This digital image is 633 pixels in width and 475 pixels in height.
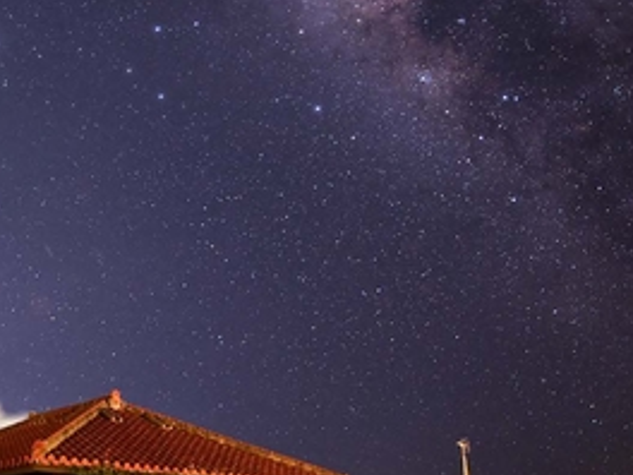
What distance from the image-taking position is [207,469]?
66.1 feet

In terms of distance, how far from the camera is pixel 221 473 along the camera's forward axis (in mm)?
20178

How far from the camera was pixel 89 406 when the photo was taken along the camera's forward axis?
22.7m

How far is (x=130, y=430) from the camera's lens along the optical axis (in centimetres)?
2166

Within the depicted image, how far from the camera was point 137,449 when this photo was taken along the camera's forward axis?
20.3 m

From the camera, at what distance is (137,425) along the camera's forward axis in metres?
22.2
